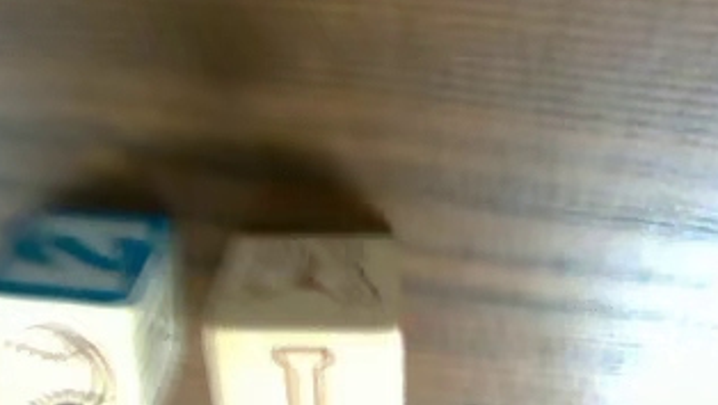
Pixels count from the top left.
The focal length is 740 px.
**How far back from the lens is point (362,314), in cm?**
12.3

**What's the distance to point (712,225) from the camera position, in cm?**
14.2

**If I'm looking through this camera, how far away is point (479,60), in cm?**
12.9

